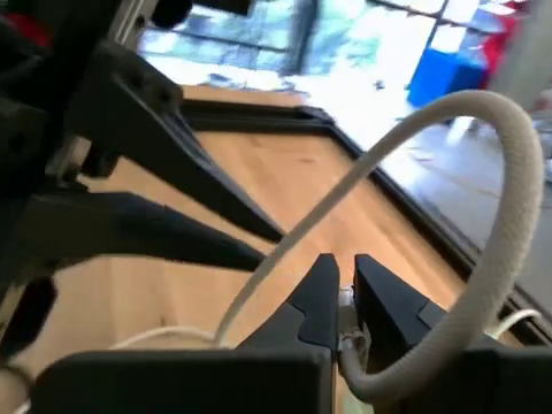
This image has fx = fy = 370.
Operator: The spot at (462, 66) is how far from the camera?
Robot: Maybe 330.0 centimetres.
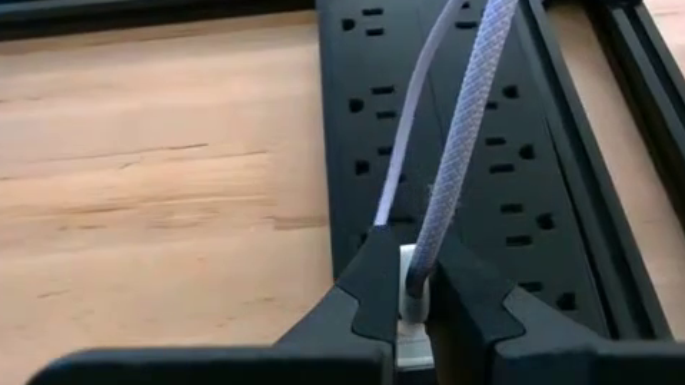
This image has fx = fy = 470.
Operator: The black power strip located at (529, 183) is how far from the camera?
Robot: Maybe 18.3 centimetres.
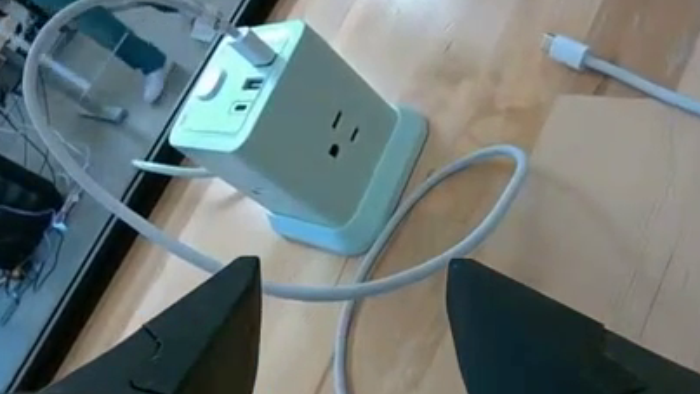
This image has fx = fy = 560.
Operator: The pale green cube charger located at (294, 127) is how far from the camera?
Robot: Maybe 23.3 centimetres.
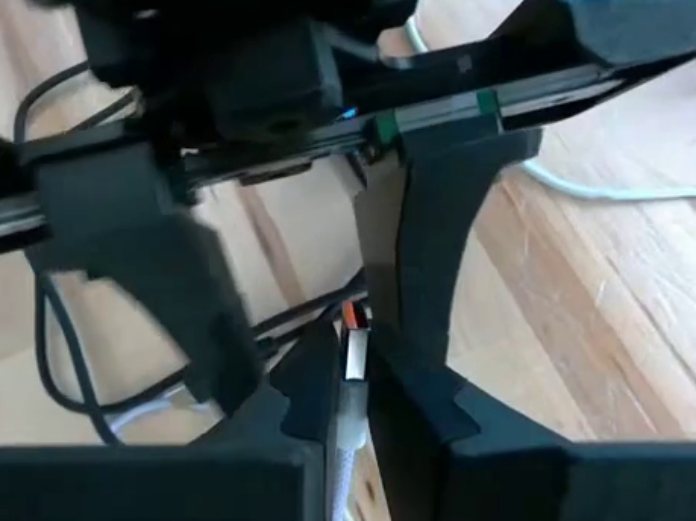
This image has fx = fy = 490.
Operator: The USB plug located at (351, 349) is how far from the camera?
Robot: Maybe 9.8 centimetres.
